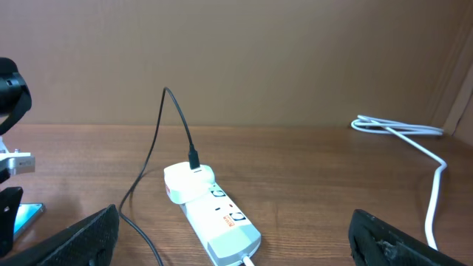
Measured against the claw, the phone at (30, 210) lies left.
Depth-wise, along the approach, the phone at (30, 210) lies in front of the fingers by 19.3 cm.
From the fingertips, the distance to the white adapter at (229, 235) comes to 21.3 cm.
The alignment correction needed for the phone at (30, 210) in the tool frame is 29.7 cm to the left and 17.5 cm down.
